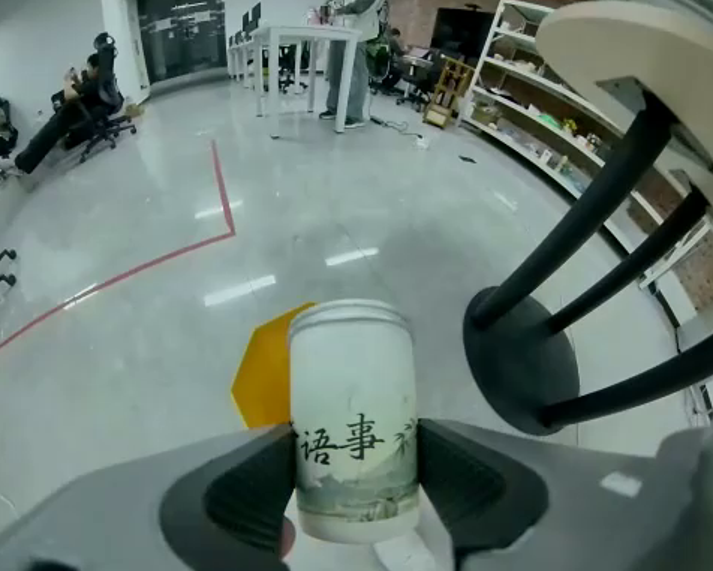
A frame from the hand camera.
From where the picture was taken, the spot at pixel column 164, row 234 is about 76.0 centimeters away.
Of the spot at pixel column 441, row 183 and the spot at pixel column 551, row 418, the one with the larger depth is the spot at pixel column 441, row 183.
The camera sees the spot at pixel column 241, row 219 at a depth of 85.7 centimeters.
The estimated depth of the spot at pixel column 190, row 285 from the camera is 63.9 centimeters.
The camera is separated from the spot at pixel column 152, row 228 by 77.4 centimeters.
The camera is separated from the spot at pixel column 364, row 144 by 153.9 centimeters.
